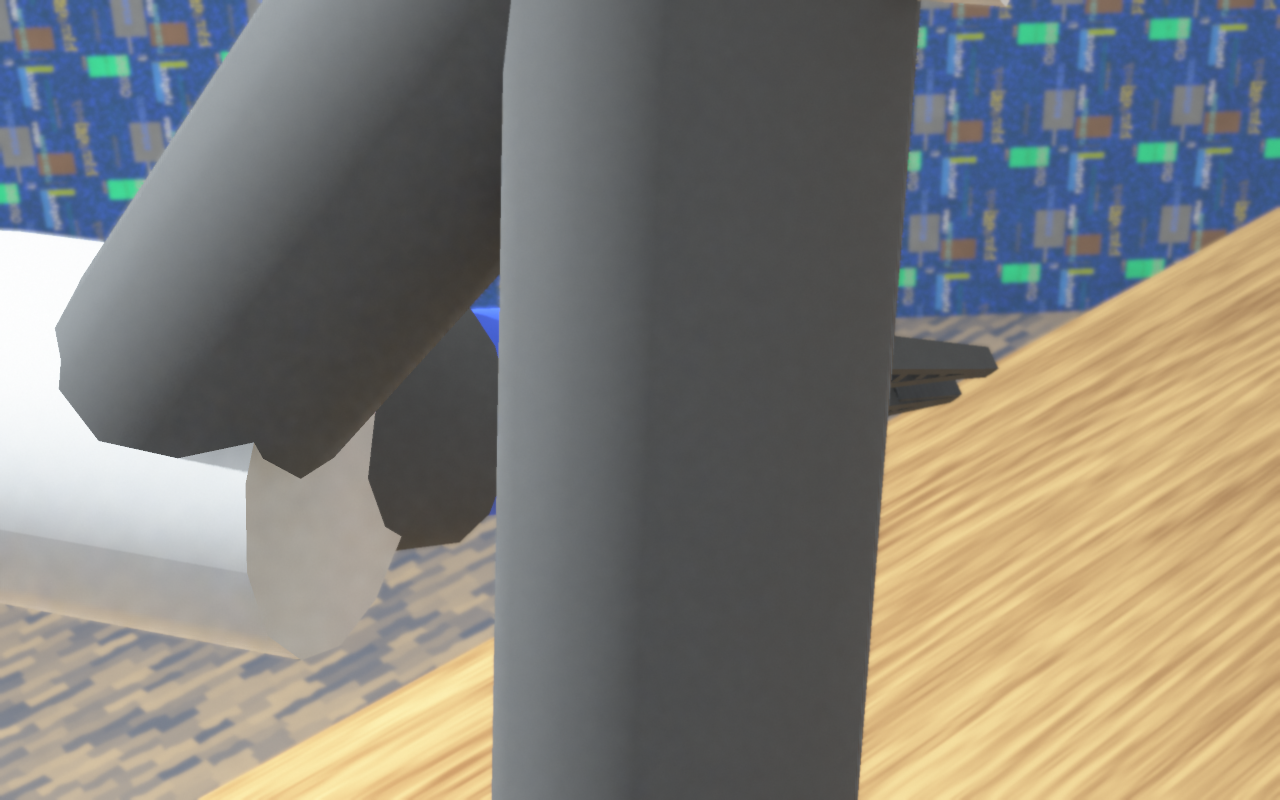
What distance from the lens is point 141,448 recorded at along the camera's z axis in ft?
1.246

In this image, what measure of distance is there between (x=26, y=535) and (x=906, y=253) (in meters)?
2.796

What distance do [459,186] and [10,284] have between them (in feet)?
0.417

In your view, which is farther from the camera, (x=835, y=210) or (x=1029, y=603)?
(x=1029, y=603)

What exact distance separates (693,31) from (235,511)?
152mm

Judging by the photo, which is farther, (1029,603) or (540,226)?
(1029,603)

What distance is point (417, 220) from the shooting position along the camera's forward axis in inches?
12.81

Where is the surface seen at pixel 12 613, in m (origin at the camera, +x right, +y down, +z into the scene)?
(-0.780, 0.265, 2.532)

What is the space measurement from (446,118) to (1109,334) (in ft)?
3.113

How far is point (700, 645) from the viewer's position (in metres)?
0.296

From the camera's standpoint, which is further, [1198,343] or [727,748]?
[1198,343]

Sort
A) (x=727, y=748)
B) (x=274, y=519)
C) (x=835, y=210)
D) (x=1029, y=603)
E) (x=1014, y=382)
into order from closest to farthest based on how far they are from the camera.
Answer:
(x=835, y=210)
(x=727, y=748)
(x=274, y=519)
(x=1029, y=603)
(x=1014, y=382)

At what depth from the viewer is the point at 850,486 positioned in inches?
11.79

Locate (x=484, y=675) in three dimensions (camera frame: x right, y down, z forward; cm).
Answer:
(-7.1, 12.5, 92.7)

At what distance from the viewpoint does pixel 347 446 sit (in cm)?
41.3

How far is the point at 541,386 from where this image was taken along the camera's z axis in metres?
0.295

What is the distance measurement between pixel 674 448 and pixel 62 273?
0.559ft

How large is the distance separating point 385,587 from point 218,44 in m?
0.883

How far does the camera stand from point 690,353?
0.925ft

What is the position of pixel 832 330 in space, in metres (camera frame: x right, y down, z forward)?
(0.027, -0.010, 0.287)

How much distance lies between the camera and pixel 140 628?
16.32 inches

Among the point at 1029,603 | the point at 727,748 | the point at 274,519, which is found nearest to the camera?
the point at 727,748

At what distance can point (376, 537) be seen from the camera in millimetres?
432
